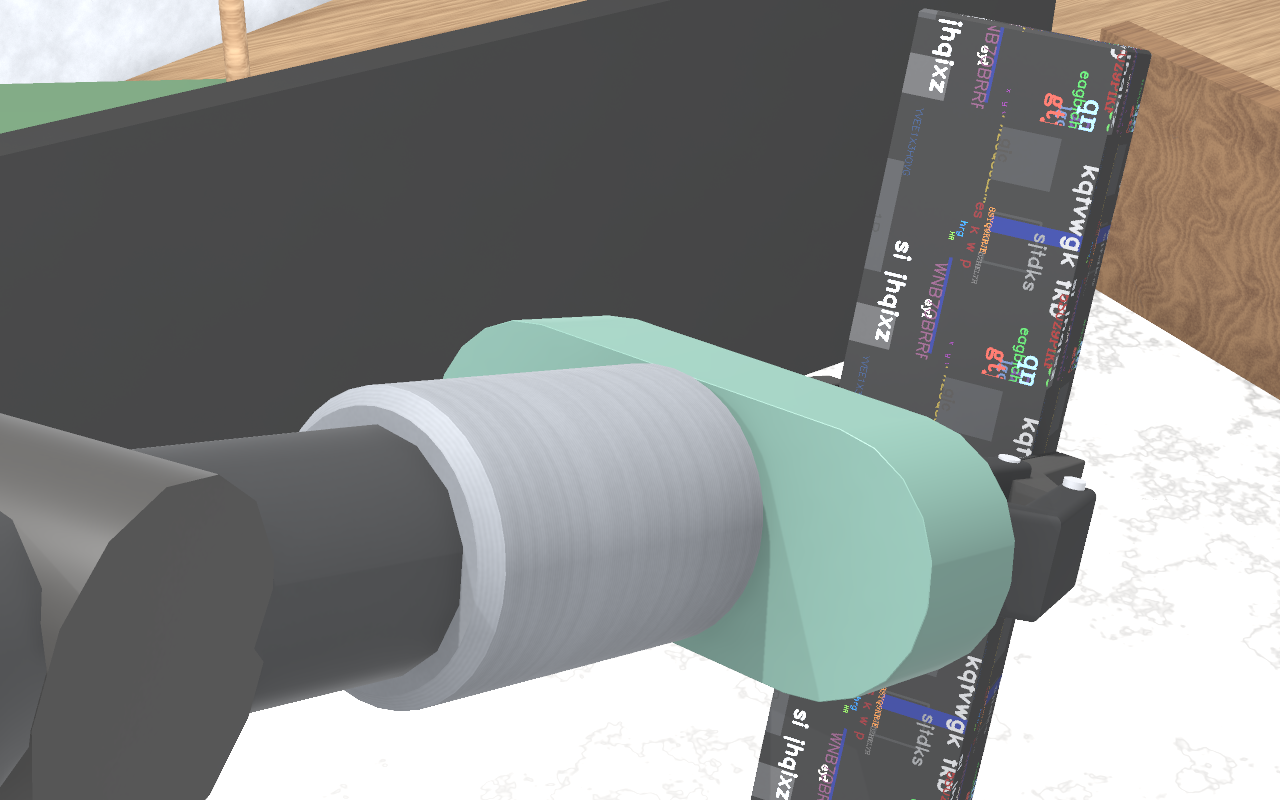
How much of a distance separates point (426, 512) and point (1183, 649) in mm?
623

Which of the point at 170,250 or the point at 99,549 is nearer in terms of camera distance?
the point at 99,549

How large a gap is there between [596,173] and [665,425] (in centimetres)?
64.5

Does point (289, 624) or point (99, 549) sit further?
point (289, 624)

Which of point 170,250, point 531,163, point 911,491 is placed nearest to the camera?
point 911,491

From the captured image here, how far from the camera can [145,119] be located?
0.82m

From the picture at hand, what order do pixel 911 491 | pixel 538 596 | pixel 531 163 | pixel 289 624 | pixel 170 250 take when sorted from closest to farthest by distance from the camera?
pixel 289 624 → pixel 538 596 → pixel 911 491 → pixel 170 250 → pixel 531 163

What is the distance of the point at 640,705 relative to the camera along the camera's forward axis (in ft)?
2.67

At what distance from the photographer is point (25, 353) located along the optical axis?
33.15 inches

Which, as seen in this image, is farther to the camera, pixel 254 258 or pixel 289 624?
pixel 254 258

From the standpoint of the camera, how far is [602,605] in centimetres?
32.0

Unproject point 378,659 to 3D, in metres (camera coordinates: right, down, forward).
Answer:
(-0.039, 0.038, 0.293)

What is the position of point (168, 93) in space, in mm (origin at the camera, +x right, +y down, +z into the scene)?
(-535, -348, 2255)

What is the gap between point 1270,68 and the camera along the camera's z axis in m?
3.53

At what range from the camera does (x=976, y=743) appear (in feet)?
1.52

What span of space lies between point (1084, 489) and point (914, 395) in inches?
2.03

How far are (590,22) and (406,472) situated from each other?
65.7 cm

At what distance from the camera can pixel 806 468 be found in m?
0.35

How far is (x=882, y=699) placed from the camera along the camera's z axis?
1.466 ft

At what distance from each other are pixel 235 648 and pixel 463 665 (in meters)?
0.05

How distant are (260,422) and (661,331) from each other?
56.0cm

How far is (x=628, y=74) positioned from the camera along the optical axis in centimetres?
95.4

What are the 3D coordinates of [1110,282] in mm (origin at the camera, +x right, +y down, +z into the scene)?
(260, -65, 1099)
